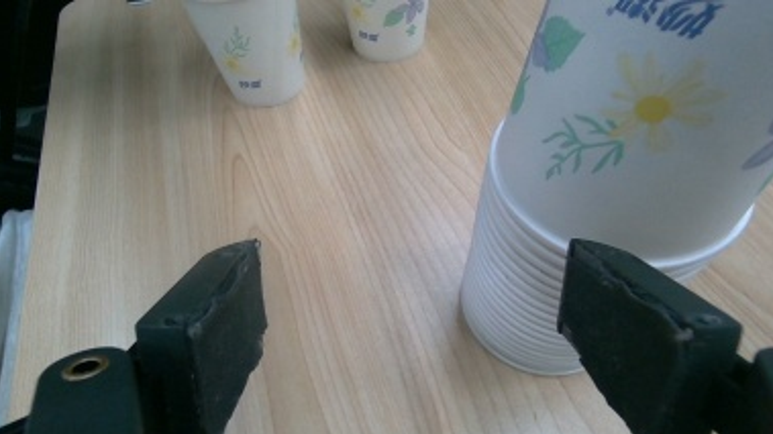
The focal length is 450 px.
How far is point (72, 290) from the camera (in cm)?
23.4
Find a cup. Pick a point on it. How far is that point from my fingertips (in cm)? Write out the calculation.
Where the fingertips would meet: pixel (411, 269), depth ≈ 11.2 cm
Cup: pixel (384, 21), depth ≈ 28.6 cm
Forward = object depth - fingertip depth = 28.6 - 11.2 = 17.4 cm
Right of the fingertips ≈ -0.4 cm
Down from the fingertips ≈ -15.1 cm
Total distance = √(forward² + right² + down²) = √(17.4² + (-0.4)² + (-15.1)²) = 23.0 cm
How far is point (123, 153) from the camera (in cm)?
28.7
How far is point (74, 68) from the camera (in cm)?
34.3
